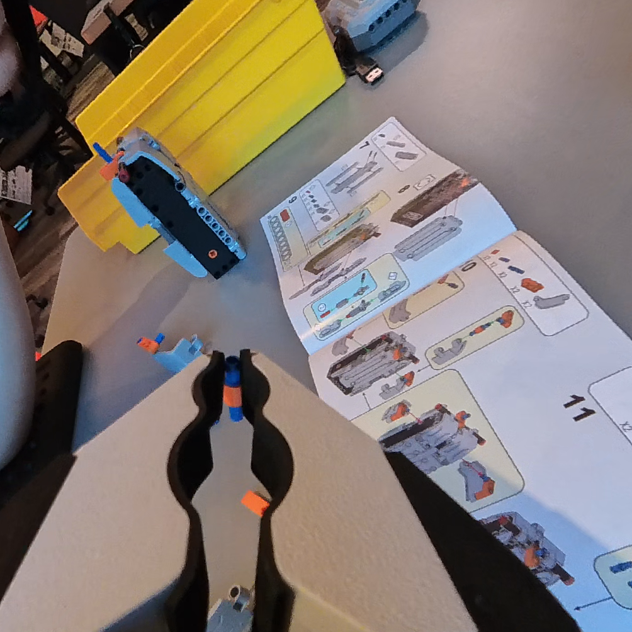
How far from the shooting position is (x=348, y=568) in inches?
2.74

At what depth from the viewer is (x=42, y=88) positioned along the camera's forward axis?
0.270 metres

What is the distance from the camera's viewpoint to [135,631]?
5.7cm

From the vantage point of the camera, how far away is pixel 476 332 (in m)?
0.250

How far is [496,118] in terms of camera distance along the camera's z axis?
361 mm

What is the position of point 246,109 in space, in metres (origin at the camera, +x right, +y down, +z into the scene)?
(-0.069, -0.179, 0.493)

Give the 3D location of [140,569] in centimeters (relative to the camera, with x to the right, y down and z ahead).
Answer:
(-2.5, 3.7, 6.5)

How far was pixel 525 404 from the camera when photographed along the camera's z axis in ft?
0.721

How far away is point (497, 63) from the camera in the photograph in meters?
0.398

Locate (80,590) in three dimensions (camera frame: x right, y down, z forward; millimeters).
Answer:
(-32, 38, 60)

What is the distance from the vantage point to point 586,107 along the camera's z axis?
32.4 cm

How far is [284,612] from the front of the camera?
0.065m
